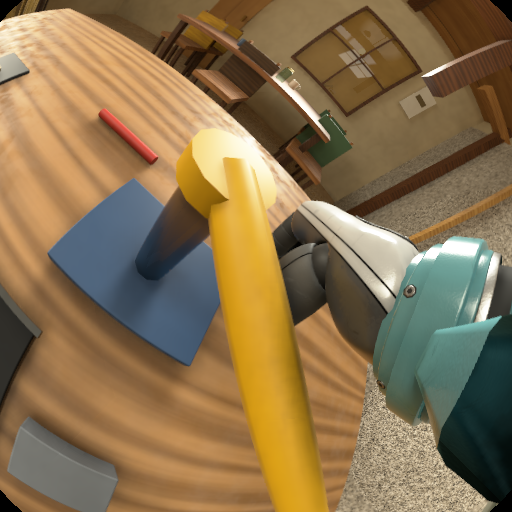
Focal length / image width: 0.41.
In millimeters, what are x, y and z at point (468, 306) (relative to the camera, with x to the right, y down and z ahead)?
(47, 11, 28)

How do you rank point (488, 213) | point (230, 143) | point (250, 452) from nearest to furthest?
1. point (230, 143)
2. point (250, 452)
3. point (488, 213)

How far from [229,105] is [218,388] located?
311.1 centimetres

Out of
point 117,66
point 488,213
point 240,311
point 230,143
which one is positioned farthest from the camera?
point 488,213

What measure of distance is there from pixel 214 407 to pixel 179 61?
148.82 inches

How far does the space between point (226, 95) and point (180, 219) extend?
5.616ft

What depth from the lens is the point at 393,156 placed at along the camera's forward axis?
2.61m

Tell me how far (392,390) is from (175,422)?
0.21 metres

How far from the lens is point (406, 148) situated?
2.42m

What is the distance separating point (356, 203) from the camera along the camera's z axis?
9.562 feet

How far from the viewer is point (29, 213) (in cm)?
11.8

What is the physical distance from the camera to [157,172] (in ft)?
0.82

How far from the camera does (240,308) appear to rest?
68mm

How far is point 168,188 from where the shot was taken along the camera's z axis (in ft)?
0.84

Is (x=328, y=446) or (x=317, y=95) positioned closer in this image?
(x=328, y=446)

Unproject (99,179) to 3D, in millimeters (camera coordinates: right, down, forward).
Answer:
(-185, -91, 188)

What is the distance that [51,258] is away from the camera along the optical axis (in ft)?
0.39

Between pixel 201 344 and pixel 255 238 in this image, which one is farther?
pixel 201 344

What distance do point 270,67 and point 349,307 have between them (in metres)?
2.11

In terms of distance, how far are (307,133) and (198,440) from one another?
7.604ft

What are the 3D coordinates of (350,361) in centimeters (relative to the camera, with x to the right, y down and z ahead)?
(22.1, 24.6, 41.1)

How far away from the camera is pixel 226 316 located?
0.240 feet

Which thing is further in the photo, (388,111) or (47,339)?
(388,111)
